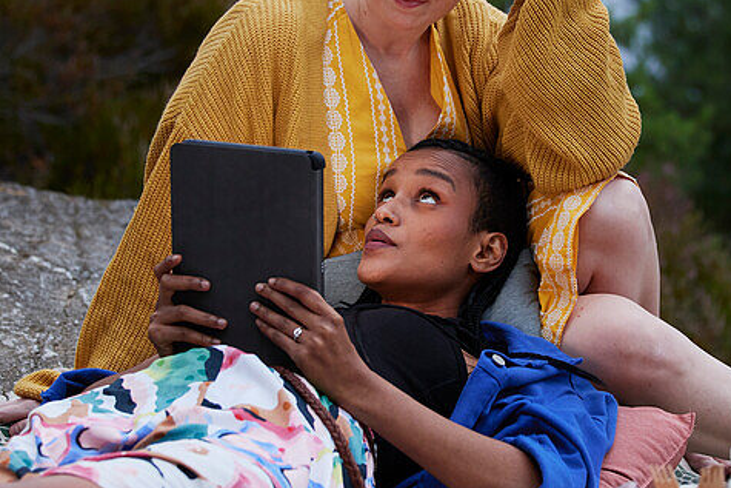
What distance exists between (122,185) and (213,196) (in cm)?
348

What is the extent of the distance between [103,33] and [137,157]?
0.93 metres

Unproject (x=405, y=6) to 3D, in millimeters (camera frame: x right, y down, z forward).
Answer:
(90, -531, 3076)

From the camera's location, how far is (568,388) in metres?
2.81

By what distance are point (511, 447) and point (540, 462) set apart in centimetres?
6

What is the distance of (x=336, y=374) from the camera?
2.48 meters

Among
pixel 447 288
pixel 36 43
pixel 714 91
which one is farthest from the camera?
pixel 714 91

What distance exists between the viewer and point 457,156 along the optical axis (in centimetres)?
297

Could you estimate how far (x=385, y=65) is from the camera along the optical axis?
3275 millimetres

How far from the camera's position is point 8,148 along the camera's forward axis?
6.23 m

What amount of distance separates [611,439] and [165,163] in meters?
1.15

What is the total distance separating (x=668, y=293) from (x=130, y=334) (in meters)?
3.62

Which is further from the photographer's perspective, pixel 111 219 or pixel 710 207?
pixel 710 207

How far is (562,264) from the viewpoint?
307 cm

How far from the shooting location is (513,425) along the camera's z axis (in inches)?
105

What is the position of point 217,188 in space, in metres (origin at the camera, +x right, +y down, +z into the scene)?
(-0.27, -0.10, 2.58)

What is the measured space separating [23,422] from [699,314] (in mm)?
3956

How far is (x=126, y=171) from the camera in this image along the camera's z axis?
6.01m

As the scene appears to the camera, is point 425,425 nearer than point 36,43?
Yes

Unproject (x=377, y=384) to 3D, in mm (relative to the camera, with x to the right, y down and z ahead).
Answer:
(24, 251, 2493)

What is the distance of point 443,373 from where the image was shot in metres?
2.76

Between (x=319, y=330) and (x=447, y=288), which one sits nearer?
(x=319, y=330)

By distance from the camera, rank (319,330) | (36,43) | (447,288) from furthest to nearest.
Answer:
(36,43) → (447,288) → (319,330)
